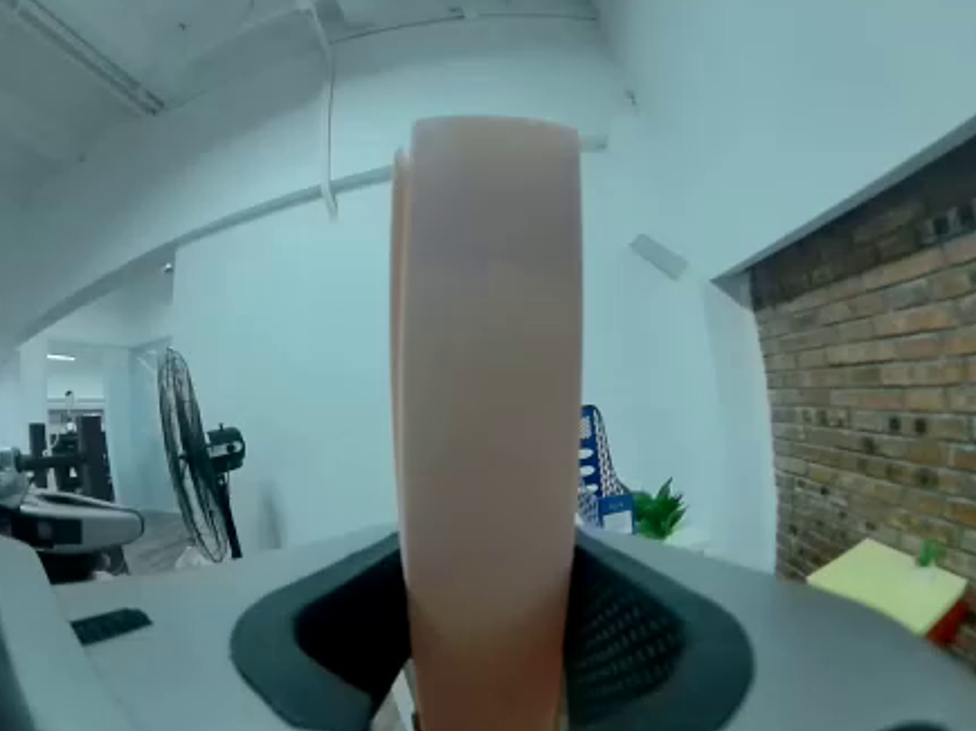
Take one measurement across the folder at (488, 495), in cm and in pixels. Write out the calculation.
Physical size ≈ 4.0 cm
Opposite edges: (399, 495), (574, 495)
Size in the image = 574 − 399 = 175 px
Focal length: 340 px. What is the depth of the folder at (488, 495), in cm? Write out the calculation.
Distance from the camera = focal length × physical size / size in the image = 340 × 4.0 / 175 = 7.8 cm
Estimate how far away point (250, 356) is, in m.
1.31
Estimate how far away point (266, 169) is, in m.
1.33
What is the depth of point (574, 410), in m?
0.07
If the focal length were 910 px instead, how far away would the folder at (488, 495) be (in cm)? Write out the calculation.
Distance from the camera = focal length × physical size / size in the image = 910 × 4.0 / 175 = 20.8 cm
